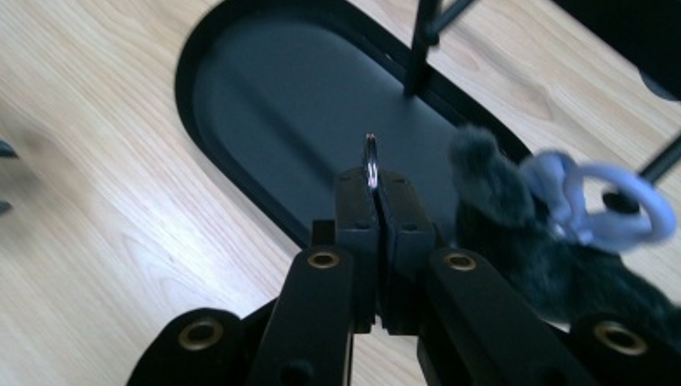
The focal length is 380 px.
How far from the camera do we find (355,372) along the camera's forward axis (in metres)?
0.263

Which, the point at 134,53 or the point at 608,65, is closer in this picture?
the point at 608,65

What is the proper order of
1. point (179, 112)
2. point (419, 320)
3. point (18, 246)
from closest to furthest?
point (419, 320), point (179, 112), point (18, 246)

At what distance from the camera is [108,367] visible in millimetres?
275

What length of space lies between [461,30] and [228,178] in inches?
8.53

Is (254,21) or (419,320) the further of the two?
(254,21)

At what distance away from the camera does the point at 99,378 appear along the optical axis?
0.274 m

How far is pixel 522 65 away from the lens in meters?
0.292

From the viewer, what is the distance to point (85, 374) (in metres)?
0.275

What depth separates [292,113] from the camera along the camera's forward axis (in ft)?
0.966

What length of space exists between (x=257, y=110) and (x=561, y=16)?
25.1 cm

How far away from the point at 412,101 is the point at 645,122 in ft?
0.564

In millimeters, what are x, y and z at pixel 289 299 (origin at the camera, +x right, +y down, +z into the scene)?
(-8, 18, 62)

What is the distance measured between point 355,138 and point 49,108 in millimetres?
258

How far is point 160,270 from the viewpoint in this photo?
28.4cm

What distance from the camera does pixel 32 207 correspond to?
0.981 ft

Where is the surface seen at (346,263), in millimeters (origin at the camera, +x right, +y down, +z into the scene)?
(1, 13, 72)

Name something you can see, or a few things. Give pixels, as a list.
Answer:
- dark fuzzy pompom [509, 232]
- pale plastic clasp [610, 207]
- thin metal key ring [370, 157]
